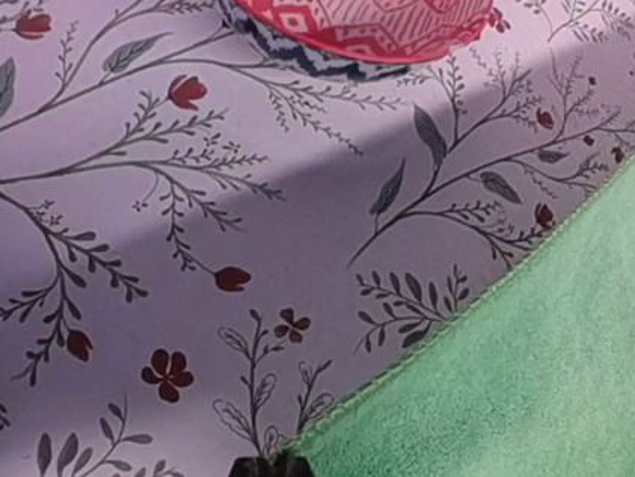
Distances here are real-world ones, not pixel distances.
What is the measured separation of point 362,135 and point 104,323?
12.2 cm

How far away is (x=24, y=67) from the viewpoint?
0.564ft

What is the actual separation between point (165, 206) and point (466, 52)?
0.163 m

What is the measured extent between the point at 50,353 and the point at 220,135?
3.95 inches

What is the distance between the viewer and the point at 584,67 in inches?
10.35

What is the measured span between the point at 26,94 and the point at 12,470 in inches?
5.42

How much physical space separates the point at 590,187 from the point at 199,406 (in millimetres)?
209

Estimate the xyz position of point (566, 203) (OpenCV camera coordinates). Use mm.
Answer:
(120, -16, 229)

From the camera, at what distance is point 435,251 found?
20.1cm

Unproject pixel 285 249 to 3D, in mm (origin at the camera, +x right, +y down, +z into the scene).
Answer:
(-11, 4, 184)

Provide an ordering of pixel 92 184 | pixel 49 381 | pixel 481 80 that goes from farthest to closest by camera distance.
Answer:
pixel 481 80 > pixel 92 184 > pixel 49 381

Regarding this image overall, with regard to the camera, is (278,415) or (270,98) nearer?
(278,415)

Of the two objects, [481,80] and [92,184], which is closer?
[92,184]

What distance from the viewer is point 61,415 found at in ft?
0.481

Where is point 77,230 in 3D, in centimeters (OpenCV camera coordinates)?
(-8.2, -0.2, 16.4)

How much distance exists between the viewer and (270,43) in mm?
154

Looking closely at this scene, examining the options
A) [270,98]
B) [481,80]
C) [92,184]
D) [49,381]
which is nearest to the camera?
[49,381]

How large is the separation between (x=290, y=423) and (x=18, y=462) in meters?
0.093

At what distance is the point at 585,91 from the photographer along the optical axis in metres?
0.257

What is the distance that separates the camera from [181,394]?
0.526 feet

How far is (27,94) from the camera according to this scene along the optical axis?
17.0 centimetres

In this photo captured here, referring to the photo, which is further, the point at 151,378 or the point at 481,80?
the point at 481,80

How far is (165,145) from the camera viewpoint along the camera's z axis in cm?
18.1
